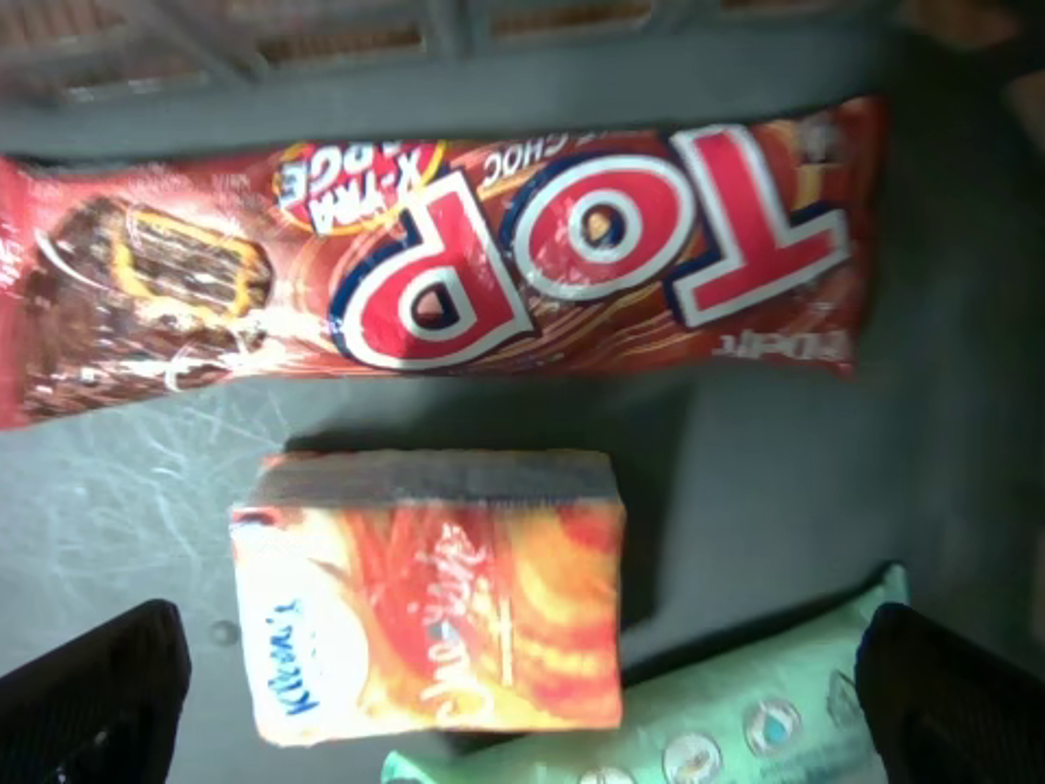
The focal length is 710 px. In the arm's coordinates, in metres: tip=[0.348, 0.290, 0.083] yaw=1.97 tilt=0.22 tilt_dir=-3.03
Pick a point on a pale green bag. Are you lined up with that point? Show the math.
Pale green bag: at (752, 717)
Going straight down, the gripper lands at: (499, 533)
Error right in the picture ≈ 0.056 m
Error up in the picture ≈ -0.048 m
Picture right, in the arm's axes = (cos(yaw), sin(yaw)) = (cos(1.97), sin(1.97)) = (-0.389, 0.921)
Picture up, in the arm's axes = (-sin(yaw), cos(yaw)) = (-0.921, -0.389)
Move = error right × picture right + error up × picture up = 0.056 × (-0.389, 0.921) + (-0.048) × (-0.921, -0.389) = (0.022, 0.070) m
New position = tip + move = (0.348, 0.290) + (0.022, 0.070) = (0.370, 0.360) m
Distance to move = √(0.022² + 0.070²) = 0.073 m
Lined up (within 0.02 m)? 0.073 ≥ 0.02, so no
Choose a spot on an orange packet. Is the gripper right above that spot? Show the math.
Orange packet: at (427, 558)
Going straight down, the gripper lands at: (499, 533)
Error right in the picture ≈ -0.013 m
Error up in the picture ≈ -0.004 m
Picture right, in the arm's axes = (cos(yaw), sin(yaw)) = (cos(1.97), sin(1.97)) = (-0.389, 0.921)
Picture up, in the arm's axes = (-sin(yaw), cos(yaw)) = (-0.921, -0.389)
Move = error right × picture right + error up × picture up = -0.013 × (-0.389, 0.921) + (-0.004) × (-0.921, -0.389) = (0.009, -0.010) m
New position = tip + move = (0.348, 0.290) + (0.009, -0.010) = (0.357, 0.280) m
Distance to move = √(0.009² + (-0.010)²) = 0.013 m
Lined up (within 0.02 m)? 0.013 < 0.02, so yes
